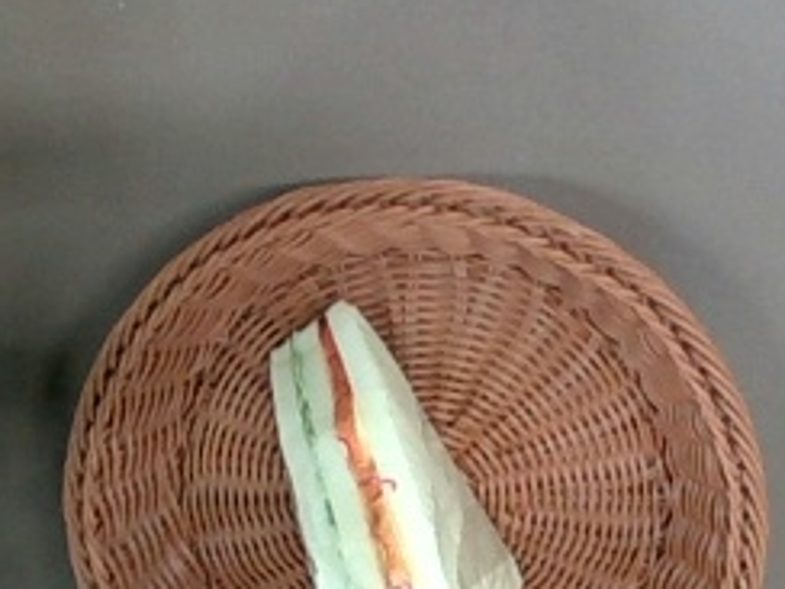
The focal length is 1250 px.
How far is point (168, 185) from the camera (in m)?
0.546
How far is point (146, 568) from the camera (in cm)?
54.7
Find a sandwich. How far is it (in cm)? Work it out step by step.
Location: (374, 503)
Edges: (302, 537), (446, 451)
Apparent size = sqrt((446 - 302)^2 + (537 - 451)^2) = 168 px
True size: about 6.7 cm
Distance = focal length * true size / apparent size = 1250 * 6.7 / 168 = 49.9 cm
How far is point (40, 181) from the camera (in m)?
0.549
